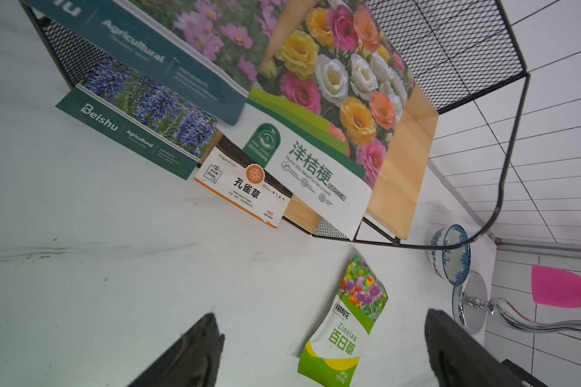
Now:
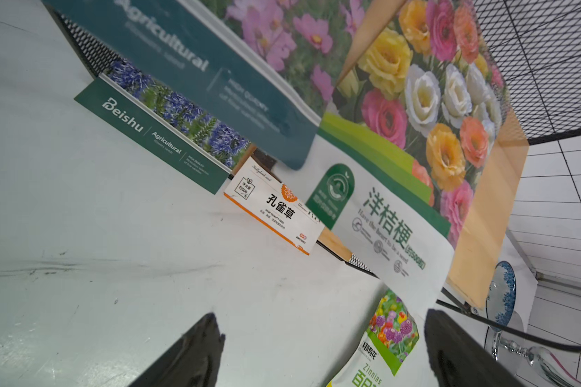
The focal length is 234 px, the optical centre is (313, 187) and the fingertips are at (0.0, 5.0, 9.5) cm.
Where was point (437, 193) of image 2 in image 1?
[352, 147]
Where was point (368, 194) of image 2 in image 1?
[293, 145]
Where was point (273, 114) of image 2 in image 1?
[212, 88]
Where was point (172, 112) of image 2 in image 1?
[142, 113]
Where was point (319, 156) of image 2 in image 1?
[250, 117]
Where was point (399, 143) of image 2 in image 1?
[315, 110]
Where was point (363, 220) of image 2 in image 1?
[290, 164]
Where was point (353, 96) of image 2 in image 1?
[272, 77]
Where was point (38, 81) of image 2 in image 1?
[23, 94]
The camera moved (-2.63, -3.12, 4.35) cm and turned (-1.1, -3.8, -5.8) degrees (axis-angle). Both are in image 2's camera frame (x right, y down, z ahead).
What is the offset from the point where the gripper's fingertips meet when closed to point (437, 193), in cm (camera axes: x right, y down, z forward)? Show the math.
Match in image 1: (352, 147)
Lens distortion: small
With the camera's turn undone = (352, 147) rotated by (1.1, 3.8, 5.8) degrees = (372, 147)
Parallax in x = 372 - 437 = -65 px
Pixels from centre = 372 - 313 = 59 px
Depth = (focal length * move right - pixels from centre * move ahead) / parallax = (234 * (-2.63) - 59 * 4.35) / (-65) = (-615.42 - 256.65) / (-65) = -872.07 / (-65) = 13.4 cm
Right of the camera = (x - centre x) * depth / focal length = (437 - 313) * 13.4 / 234 = 7.1 cm
Down from the camera = (y - centre y) * depth / focal length = (193 - 187) * 13.4 / 234 = 0.3 cm
From the fingertips = (right, down, depth) - fingertips = (7.1, 0.3, 13.4) - (0.0, 5.0, 9.5) = (7.1, -4.7, 3.9) cm
Is that point where the fingertips would close? no
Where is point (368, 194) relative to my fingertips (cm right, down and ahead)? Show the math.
Match in image 1: (293, 145)
Lens distortion: small
With the camera's turn undone = (293, 145) rotated by (1.1, 3.8, 5.8) degrees = (313, 139)
Parallax in x = 313 - 368 = -55 px
Pixels from centre = 313 - 313 = 0 px
Depth = (focal length * move right - pixels from centre * move ahead) / parallax = (234 * (-2.63) - 0 * 4.35) / (-55) = (-615.42 - 0) / (-55) = -615.42 / (-55) = 11.2 cm
Right of the camera = (x - centre x) * depth / focal length = (368 - 313) * 11.2 / 234 = 2.6 cm
Down from the camera = (y - centre y) * depth / focal length = (194 - 187) * 11.2 / 234 = 0.3 cm
From the fingertips = (right, down, depth) - fingertips = (2.6, 0.3, 11.2) - (0.0, 5.0, 9.5) = (2.6, -4.7, 1.7) cm
Is that point where the fingertips would close? no
